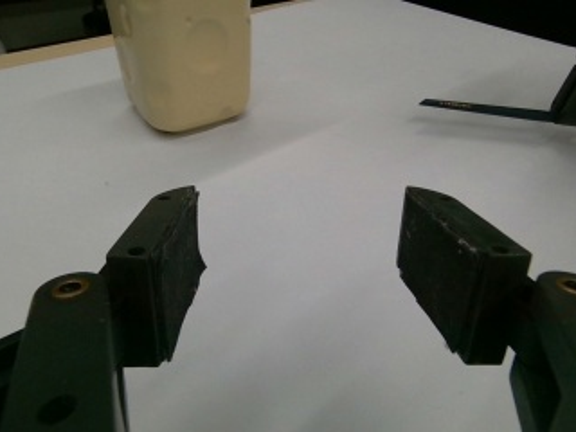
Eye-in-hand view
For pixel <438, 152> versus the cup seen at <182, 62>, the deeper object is pixel <438, 152>.
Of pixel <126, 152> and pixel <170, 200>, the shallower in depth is pixel <170, 200>.
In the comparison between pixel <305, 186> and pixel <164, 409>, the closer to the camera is pixel <164, 409>.
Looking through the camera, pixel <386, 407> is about 15.2 cm away.
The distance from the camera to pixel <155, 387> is 15.1 cm.
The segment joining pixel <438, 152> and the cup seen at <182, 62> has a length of 19.1 cm.
